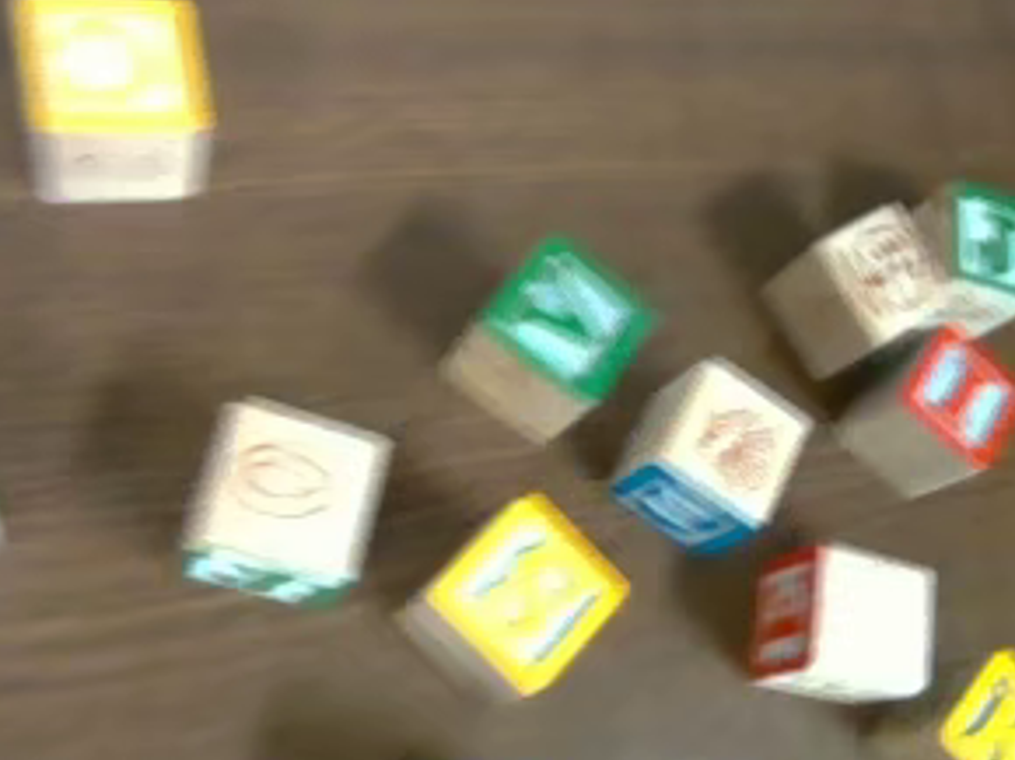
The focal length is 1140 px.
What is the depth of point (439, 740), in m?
0.249
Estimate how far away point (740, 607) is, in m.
0.287
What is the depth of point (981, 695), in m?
0.271
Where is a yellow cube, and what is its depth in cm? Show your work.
Position in the image: (120, 120)
Opposite edges: (26, 99), (207, 91)
Apparent size = sqrt((207 - 26)**2 + (99 - 91)**2) = 181 px
Physical size ~ 3.4 cm
Distance = focal length * physical size / apparent size = 1140 * 3.4 / 181 = 21.4 cm
